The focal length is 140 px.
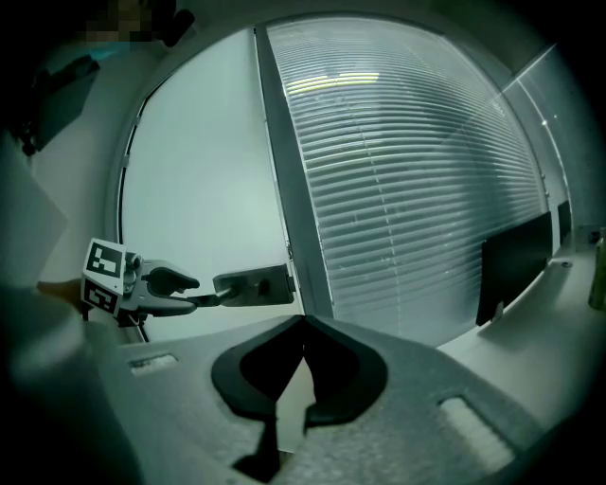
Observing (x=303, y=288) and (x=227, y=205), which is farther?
(x=227, y=205)

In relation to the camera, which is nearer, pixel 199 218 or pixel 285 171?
pixel 285 171

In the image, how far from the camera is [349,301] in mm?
284

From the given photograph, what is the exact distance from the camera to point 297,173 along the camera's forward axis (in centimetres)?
26.5

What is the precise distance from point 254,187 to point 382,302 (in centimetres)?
38.9

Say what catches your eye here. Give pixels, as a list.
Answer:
- lever (204, 300)

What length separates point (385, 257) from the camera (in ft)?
0.898

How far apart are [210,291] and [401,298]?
475 millimetres

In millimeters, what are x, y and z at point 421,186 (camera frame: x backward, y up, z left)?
(-256, 126, -270)

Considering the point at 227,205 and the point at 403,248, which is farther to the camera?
the point at 227,205

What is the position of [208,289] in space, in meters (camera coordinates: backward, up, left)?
(-0.337, -0.130, 0.257)

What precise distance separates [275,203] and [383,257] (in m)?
0.258

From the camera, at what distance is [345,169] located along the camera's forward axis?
278 mm

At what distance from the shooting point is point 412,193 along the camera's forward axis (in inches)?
10.25

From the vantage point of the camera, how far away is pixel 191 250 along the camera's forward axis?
1.118 feet

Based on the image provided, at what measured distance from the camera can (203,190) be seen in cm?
32.9

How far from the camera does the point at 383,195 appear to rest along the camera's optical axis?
0.271m

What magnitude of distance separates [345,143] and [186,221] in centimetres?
46.5
